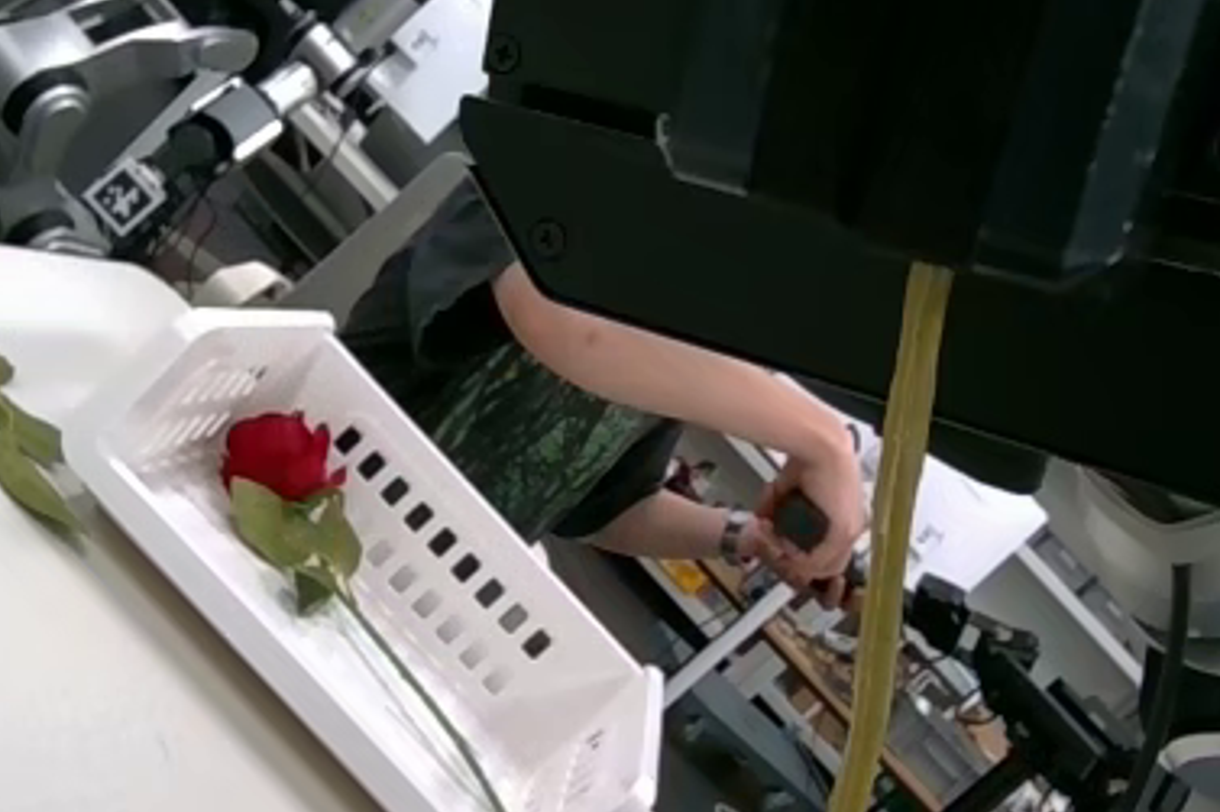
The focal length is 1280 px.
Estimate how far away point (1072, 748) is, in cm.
114.3
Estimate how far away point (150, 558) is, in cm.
70.1
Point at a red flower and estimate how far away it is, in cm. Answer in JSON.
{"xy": [283, 454], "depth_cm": 81.2}
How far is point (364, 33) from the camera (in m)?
2.187
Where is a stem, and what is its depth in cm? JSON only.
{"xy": [347, 593], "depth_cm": 82.6}
